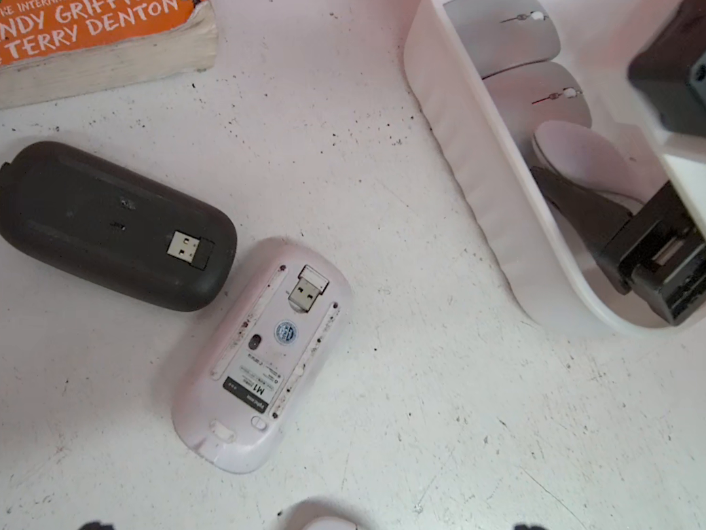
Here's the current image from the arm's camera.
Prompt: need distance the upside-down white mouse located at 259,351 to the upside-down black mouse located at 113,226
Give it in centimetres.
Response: 9.0 cm.

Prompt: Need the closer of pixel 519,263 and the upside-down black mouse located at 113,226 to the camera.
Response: The upside-down black mouse located at 113,226.

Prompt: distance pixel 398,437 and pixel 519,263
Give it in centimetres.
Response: 12.1 cm.

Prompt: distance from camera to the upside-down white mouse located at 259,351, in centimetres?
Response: 21.8 cm.

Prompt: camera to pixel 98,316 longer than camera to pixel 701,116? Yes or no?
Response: Yes.

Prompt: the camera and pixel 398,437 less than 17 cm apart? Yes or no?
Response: No.

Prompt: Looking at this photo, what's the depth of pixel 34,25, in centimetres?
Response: 23.0 cm.

